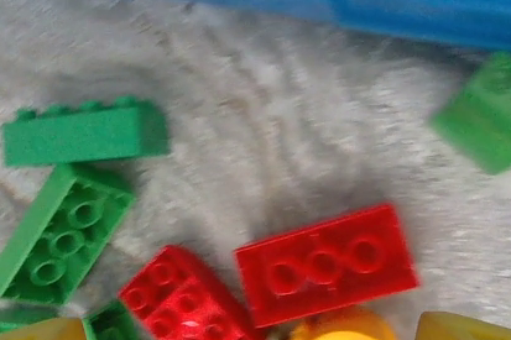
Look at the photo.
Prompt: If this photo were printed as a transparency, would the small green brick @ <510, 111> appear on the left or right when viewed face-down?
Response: left

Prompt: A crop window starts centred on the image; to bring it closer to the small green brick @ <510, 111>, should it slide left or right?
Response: right

